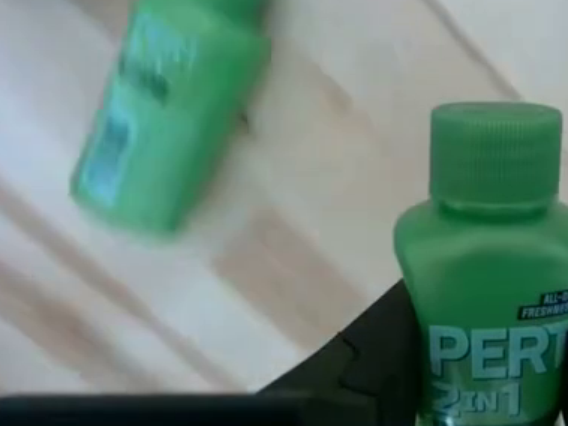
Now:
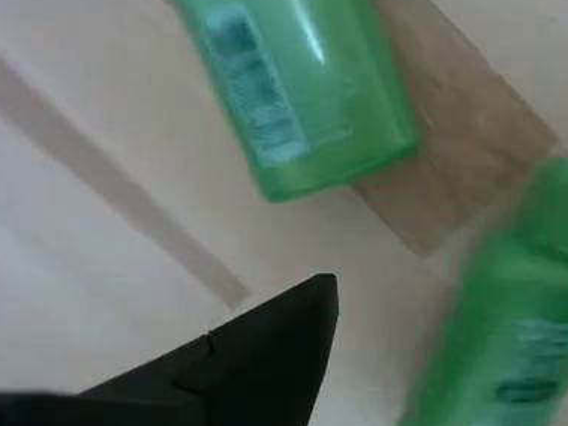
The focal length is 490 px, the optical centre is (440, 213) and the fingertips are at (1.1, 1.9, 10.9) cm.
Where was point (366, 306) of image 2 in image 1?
[71, 85]
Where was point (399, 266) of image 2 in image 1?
[96, 51]
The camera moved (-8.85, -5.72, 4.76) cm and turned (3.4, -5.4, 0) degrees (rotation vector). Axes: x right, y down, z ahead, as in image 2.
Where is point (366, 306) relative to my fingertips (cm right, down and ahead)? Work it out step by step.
In image 1: (71, 85)
Lens distortion: small
Without the rotation = (71, 85) rotated by (-3.4, 5.4, 0) degrees = (143, 123)
Disparity in x = 143 - 366 = -223 px
Pixels from centre = 143 - 440 = -297 px
Depth = (focal length * move right - pixels from centre * move ahead) / disparity = (490 * (-8.85) - (-297) * 4.76) / (-223) = (-4336.5 - (-1413.72)) / (-223) = -2922.78 / (-223) = 13.1 cm
Right of the camera = (x - centre x) * depth / focal length = (366 - 440) * 13.1 / 490 = -2.0 cm
Down from the camera = (y - centre y) * depth / focal length = (306 - 213) * 13.1 / 490 = 2.5 cm
From the fingertips = (right, down, depth) - fingertips = (-2.0, 2.5, 13.1) - (1.1, 1.9, 10.9) = (-3.1, 0.6, 2.2) cm
Between the fingers? no
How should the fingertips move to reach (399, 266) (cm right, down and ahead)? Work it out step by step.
In image 1: (96, 51)
Lens distortion: small
Without the rotation = (96, 51) rotated by (-3.4, 5.4, 0) degrees = (166, 91)
Disparity in x = 166 - 399 = -233 px
Pixels from centre = 166 - 440 = -274 px
Depth = (focal length * move right - pixels from centre * move ahead) / disparity = (490 * (-8.85) - (-274) * 4.76) / (-233) = (-4336.5 - (-1304.24)) / (-233) = -3032.26 / (-233) = 13.0 cm
Right of the camera = (x - centre x) * depth / focal length = (399 - 440) * 13.0 / 490 = -1.1 cm
Down from the camera = (y - centre y) * depth / focal length = (266 - 213) * 13.0 / 490 = 1.4 cm
From the fingertips = (right, down, depth) - fingertips = (-1.1, 1.4, 13.0) - (1.1, 1.9, 10.9) = (-2.2, -0.5, 2.1) cm
Between the fingers? no
